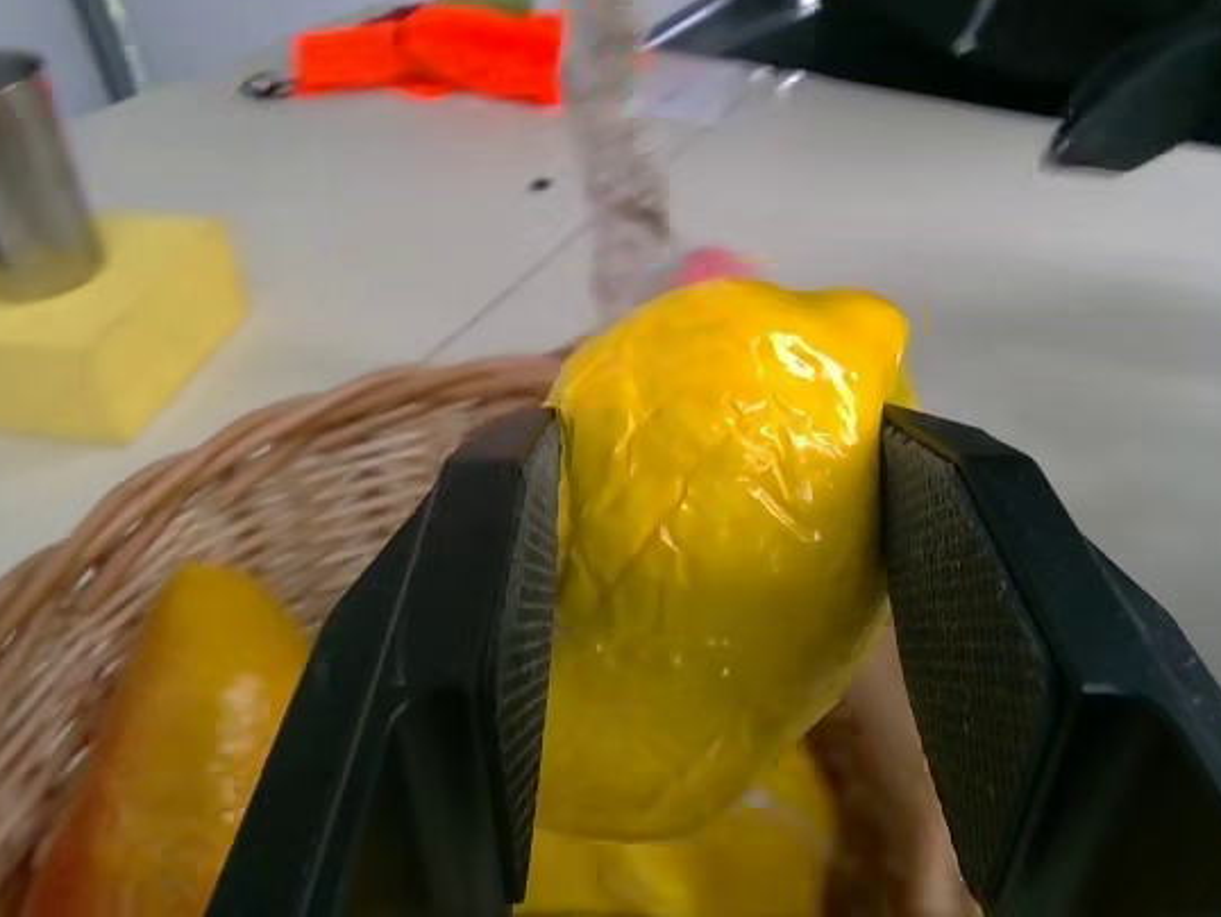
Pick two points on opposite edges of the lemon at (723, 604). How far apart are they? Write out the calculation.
Physical span ≈ 6.2 cm
Edges: (717, 818), (733, 278)
Span in pixels = √((733 - 717)² + (818 - 278)²) = 540 px
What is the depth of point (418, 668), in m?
0.062
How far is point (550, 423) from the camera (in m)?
0.095
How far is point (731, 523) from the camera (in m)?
0.093
